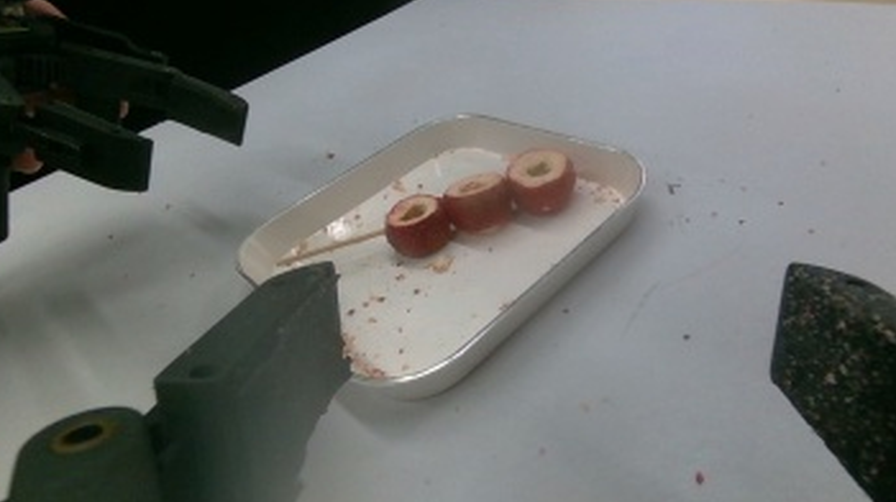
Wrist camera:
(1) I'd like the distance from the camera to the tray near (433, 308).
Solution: 8.6 in
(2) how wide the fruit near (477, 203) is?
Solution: 1.0 in
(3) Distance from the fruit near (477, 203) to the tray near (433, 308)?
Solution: 1.9 in
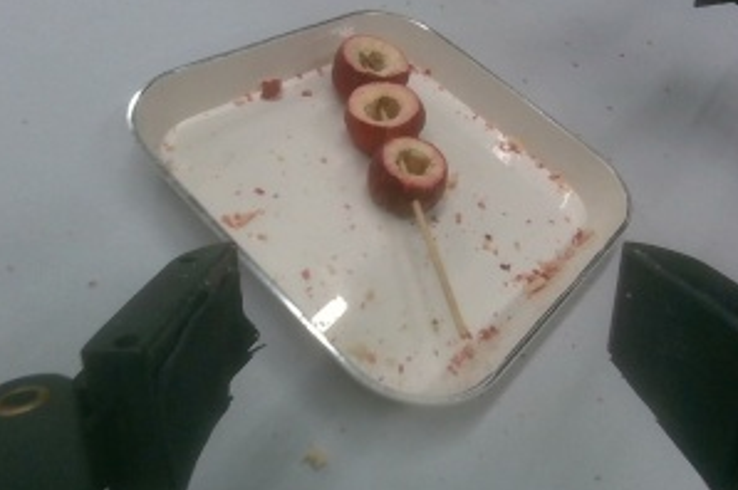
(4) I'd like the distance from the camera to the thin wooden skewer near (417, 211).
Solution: 7.3 in
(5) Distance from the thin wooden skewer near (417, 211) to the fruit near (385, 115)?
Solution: 1.8 in
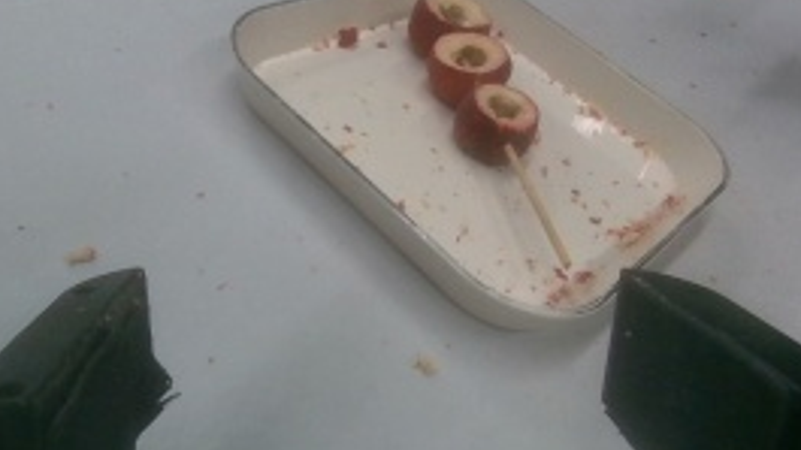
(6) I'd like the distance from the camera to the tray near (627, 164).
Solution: 10.0 in
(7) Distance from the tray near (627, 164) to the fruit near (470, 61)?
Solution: 2.9 in
